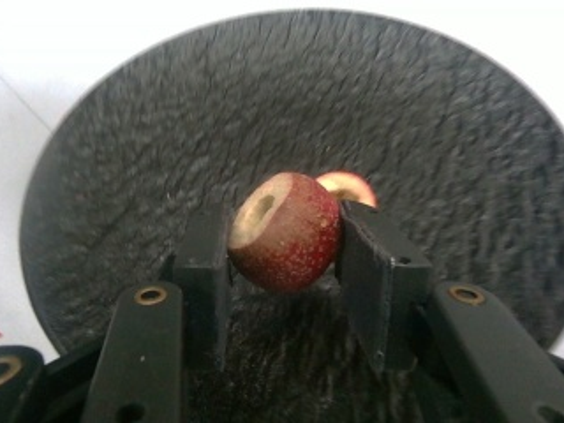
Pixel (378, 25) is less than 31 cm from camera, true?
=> yes
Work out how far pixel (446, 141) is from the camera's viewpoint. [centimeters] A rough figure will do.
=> 16 cm
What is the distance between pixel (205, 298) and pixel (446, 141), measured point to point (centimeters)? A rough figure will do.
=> 13 cm
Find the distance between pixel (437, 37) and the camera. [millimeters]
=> 190 mm
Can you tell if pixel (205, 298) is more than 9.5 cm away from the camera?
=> no
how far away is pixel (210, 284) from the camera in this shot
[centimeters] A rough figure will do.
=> 7 cm
